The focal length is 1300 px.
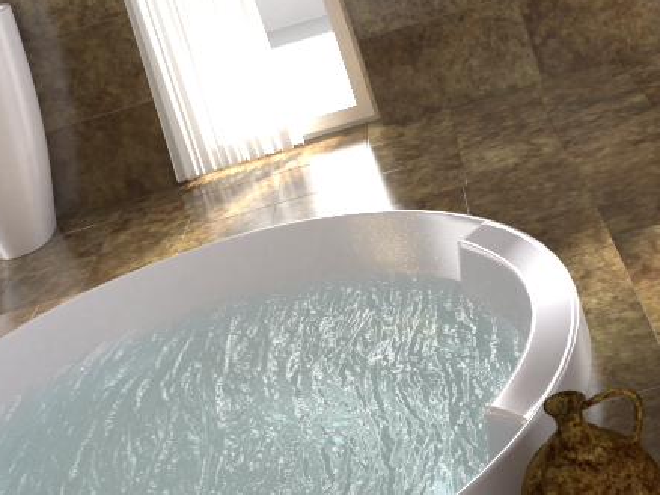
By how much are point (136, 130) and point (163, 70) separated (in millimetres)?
272

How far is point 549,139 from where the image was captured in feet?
14.7

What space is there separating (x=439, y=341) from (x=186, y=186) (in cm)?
220

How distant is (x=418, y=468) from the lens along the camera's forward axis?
111 inches

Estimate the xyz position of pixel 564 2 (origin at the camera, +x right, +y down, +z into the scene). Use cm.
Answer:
(90, -90, 498)

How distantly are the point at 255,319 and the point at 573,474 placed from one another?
1606mm

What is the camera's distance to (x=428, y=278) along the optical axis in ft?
11.8

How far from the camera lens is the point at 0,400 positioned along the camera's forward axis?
145 inches

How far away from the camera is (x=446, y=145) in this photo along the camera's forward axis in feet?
15.6

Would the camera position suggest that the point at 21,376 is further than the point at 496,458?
Yes

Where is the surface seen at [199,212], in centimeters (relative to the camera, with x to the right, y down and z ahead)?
(-47, -13, 492)

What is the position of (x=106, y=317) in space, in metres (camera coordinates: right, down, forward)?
(-0.63, 0.19, 3.87)

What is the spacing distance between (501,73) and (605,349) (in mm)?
2345

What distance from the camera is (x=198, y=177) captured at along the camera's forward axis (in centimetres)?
532

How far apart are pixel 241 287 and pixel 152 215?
1.26 metres

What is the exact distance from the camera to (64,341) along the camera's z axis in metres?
3.82

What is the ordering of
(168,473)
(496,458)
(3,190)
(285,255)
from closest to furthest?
(496,458) < (168,473) < (285,255) < (3,190)

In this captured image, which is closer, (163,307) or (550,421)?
(550,421)

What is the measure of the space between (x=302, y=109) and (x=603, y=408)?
3353mm

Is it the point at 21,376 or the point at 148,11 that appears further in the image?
the point at 148,11

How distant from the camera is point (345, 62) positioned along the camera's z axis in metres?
5.20

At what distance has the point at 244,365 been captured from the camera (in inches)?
136

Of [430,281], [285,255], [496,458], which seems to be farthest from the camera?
[285,255]
